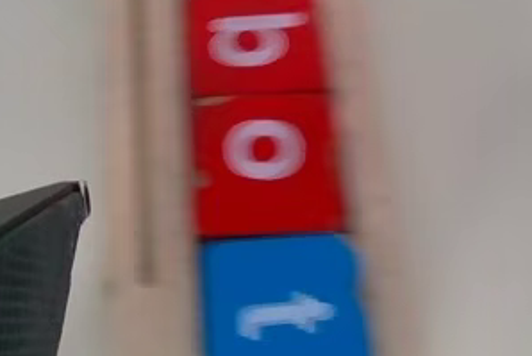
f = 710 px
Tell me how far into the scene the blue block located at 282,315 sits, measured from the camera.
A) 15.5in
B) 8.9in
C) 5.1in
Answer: C)
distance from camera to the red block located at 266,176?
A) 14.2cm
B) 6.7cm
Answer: A)
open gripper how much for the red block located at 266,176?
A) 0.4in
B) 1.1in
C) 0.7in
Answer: B)
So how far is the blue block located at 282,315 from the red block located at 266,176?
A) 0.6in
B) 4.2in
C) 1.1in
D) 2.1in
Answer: C)
